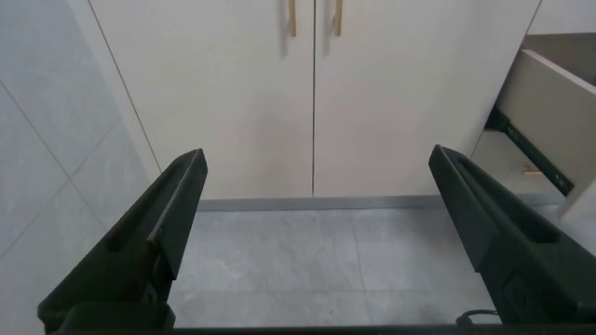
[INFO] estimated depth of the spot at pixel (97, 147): 58.3 cm
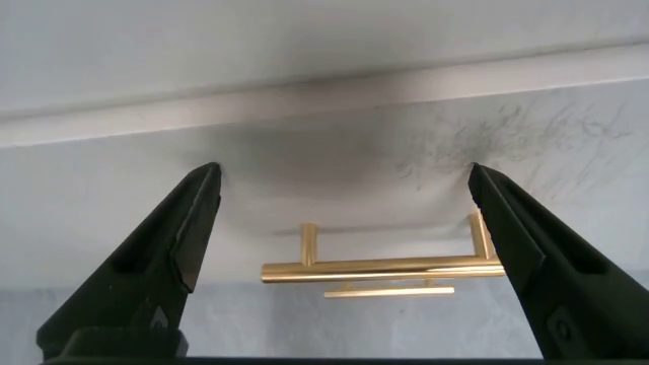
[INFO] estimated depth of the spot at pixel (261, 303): 64.1 cm
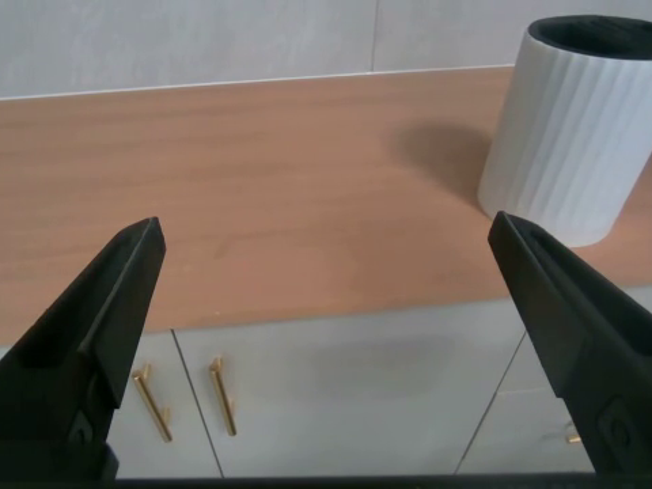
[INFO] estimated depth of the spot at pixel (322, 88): 83.7 cm
